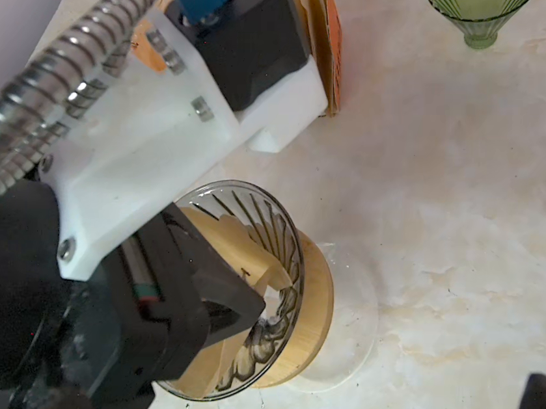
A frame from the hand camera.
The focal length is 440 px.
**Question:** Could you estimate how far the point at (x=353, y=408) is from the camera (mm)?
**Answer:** About 370 millimetres.

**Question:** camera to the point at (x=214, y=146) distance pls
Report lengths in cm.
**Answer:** About 13.1 centimetres.

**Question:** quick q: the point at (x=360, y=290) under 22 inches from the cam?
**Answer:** Yes.

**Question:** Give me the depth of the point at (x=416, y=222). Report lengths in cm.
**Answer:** About 39.1 centimetres.

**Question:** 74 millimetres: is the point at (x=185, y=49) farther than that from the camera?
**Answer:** Yes.

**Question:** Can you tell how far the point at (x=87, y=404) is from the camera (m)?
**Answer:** About 0.102 metres.

